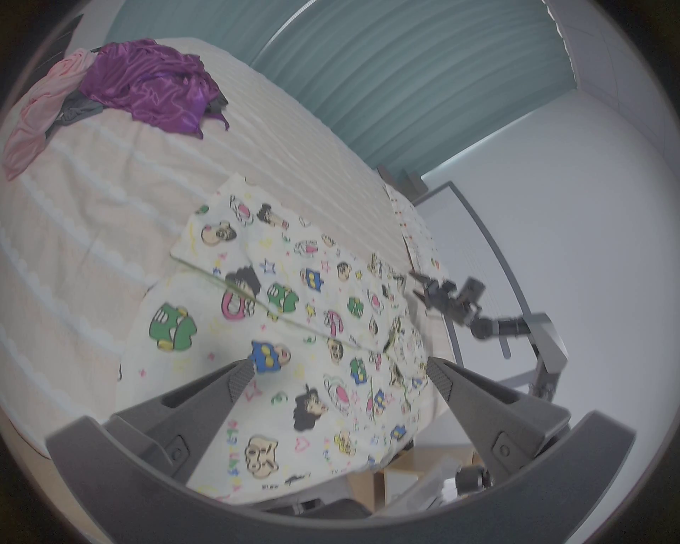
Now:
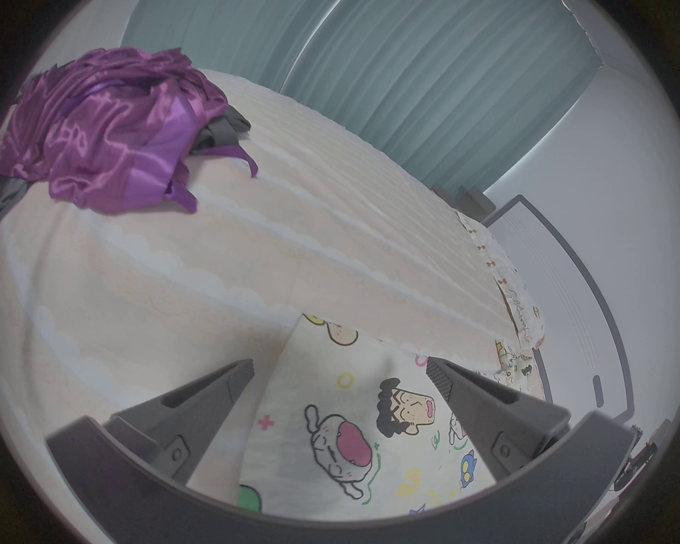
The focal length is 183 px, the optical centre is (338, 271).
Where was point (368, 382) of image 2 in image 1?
[256, 198]
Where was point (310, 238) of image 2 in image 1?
[247, 158]
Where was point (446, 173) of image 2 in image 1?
[389, 155]
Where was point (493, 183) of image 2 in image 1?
[431, 169]
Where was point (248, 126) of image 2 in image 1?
[226, 103]
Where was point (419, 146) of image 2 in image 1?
[368, 128]
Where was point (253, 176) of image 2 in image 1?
[226, 130]
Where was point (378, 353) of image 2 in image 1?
[263, 194]
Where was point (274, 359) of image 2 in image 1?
[224, 182]
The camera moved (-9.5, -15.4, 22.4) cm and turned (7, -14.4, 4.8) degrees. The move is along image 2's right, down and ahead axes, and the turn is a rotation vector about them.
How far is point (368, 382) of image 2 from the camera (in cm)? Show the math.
Match in image 1: (256, 198)
Lens distortion: too large to triangulate
Depth ~ 11.0 cm
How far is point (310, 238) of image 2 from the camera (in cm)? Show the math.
Match in image 1: (247, 158)
Lens distortion: too large to triangulate
Depth ~ 17.3 cm
